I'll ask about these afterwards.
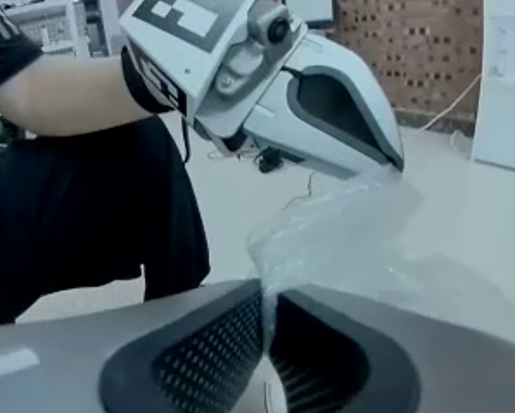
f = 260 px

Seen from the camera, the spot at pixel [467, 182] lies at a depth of 38.2in.
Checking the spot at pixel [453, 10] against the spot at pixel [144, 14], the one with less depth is the spot at pixel [144, 14].
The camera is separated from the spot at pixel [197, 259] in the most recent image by 19.9in.
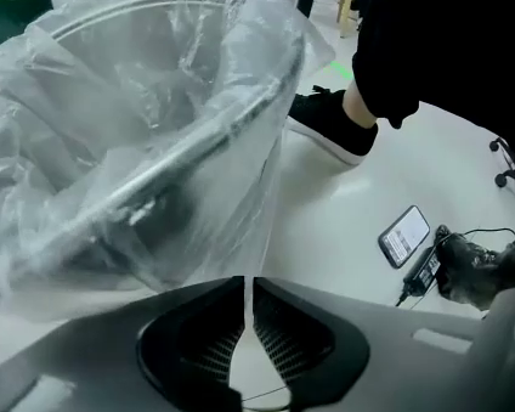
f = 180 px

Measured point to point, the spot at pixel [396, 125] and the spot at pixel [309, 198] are 8.9in apart.
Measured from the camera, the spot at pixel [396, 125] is 11.1in away.
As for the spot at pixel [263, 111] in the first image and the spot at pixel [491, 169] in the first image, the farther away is the spot at pixel [491, 169] in the first image.
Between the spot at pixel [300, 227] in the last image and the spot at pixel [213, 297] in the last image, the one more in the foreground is the spot at pixel [213, 297] in the last image.
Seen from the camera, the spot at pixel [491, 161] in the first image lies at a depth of 40.8in.
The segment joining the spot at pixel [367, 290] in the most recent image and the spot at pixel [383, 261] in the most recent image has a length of 2.9in.
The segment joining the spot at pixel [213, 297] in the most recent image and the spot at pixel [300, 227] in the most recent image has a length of 11.7in.
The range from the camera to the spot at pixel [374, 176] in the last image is 16.8in.
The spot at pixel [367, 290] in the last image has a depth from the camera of 12.7in.
